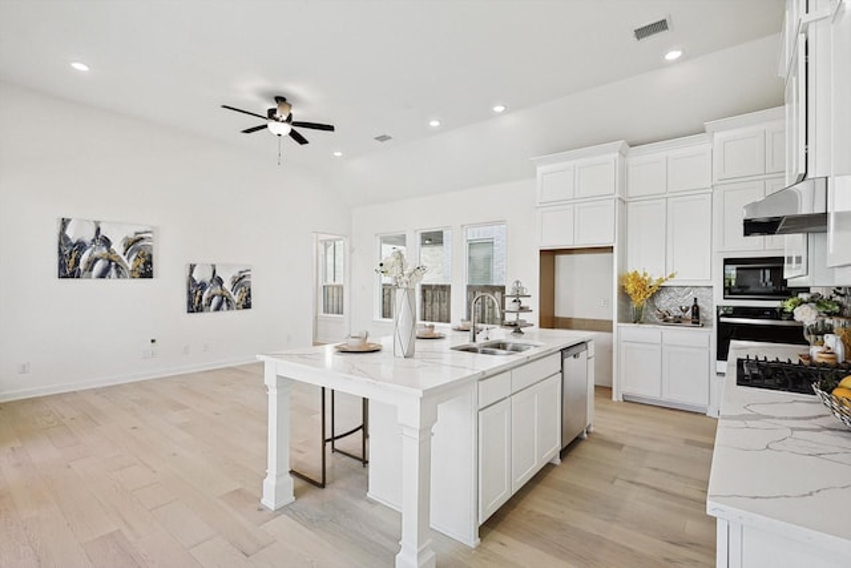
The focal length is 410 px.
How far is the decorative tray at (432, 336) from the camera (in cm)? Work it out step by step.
Edge pixels: (416, 337), (445, 336)
True size ~ 22.8 cm
Size in pixels = sqrt((445 - 416)**2 + (337 - 336)**2) = 29 px
Depth = focal length * true size / size in pixels = 410 * 22.8 / 29 = 322.3 cm
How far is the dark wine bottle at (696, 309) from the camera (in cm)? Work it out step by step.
Edge pixels: (695, 297), (695, 324)
True size ~ 30.7 cm
Size in pixels = 324 - 297 = 27 px
Depth = focal length * true size / size in pixels = 410 * 30.7 / 27 = 466.2 cm
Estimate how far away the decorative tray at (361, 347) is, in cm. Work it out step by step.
Edge pixels: (334, 348), (382, 347)
True size ~ 29.9 cm
Size in pixels = sqrt((382 - 334)**2 + (348 - 347)**2) = 48 px
Depth = focal length * true size / size in pixels = 410 * 29.9 / 48 = 255.4 cm
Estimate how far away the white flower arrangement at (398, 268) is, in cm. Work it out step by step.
Edge pixels: (384, 259), (419, 282)
True size ~ 24.4 cm
Size in pixels = sqrt((419 - 384)**2 + (282 - 259)**2) = 42 px
Depth = focal length * true size / size in pixels = 410 * 24.4 / 42 = 238.2 cm
